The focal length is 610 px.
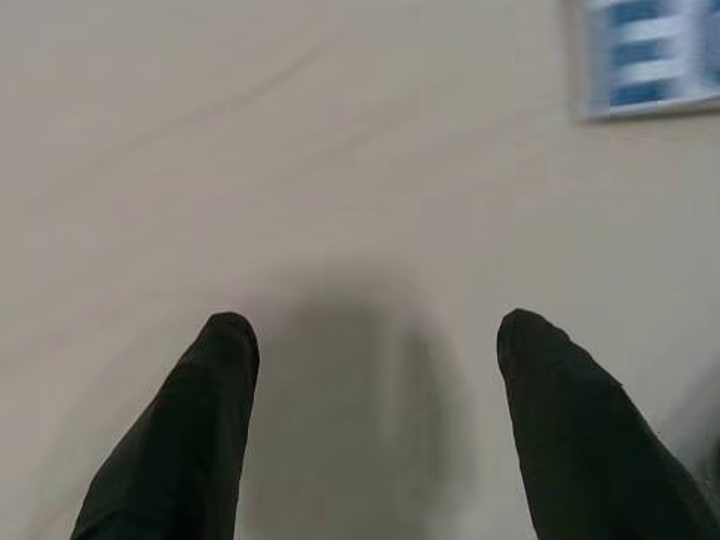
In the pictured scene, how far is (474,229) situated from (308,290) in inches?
2.75

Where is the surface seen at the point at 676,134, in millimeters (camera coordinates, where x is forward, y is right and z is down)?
(241, 123, -53)

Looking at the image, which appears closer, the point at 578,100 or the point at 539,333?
the point at 539,333

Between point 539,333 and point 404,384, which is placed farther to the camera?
point 404,384

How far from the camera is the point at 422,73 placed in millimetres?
257

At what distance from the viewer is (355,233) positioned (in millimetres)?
246

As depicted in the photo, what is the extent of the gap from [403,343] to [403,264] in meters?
0.031

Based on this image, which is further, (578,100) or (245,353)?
(578,100)

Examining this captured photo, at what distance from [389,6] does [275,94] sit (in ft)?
0.208

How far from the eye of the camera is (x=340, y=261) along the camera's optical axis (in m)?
0.244

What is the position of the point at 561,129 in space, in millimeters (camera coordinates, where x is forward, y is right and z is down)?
(246, 80, -56)

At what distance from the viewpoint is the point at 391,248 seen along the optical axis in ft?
0.798

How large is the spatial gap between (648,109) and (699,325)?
8.6 cm

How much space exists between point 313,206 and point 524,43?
0.111 m

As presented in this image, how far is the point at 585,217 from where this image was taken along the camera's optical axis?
0.784 ft

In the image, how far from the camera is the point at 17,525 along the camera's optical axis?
232mm

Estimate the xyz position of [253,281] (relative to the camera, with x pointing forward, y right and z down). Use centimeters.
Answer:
(24.5, -4.4, 0.4)

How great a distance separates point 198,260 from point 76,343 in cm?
6.1

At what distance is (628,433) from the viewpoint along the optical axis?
0.073m

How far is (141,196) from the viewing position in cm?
25.8

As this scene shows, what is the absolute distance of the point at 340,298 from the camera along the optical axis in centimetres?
24.1
